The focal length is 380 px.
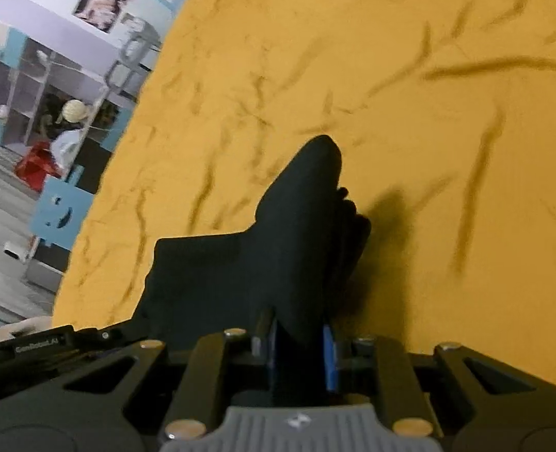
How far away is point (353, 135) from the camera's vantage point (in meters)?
0.28

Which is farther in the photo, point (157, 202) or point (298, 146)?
point (157, 202)

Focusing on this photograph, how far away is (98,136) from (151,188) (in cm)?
182.2

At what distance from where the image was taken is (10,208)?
2434 millimetres

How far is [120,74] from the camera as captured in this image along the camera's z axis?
185.4 centimetres

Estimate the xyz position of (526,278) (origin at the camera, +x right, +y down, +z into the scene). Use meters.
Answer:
(0.091, 0.019, 0.120)

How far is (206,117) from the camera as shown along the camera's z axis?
2.130 feet

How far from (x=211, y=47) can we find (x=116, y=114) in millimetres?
1351

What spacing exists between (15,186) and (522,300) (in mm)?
3235

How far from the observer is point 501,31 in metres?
0.19

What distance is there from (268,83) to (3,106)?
271.4 cm

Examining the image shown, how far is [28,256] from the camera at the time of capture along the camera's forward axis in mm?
2134

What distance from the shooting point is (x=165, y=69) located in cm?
117.3

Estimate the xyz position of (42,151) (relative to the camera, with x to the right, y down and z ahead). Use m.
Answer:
(-1.842, -0.577, 2.568)

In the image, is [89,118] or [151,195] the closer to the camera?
[151,195]

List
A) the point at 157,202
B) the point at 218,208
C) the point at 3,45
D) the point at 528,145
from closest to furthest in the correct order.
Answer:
the point at 528,145 → the point at 218,208 → the point at 157,202 → the point at 3,45

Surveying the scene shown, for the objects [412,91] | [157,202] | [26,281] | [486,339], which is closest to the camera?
[486,339]

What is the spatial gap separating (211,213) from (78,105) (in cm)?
201.0

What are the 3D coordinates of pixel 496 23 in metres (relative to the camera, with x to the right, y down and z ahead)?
(0.142, -0.134, 0.199)

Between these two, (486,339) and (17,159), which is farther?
(17,159)

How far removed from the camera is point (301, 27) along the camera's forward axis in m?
0.50

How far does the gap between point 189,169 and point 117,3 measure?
76.16 inches

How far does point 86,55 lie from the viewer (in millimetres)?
1976
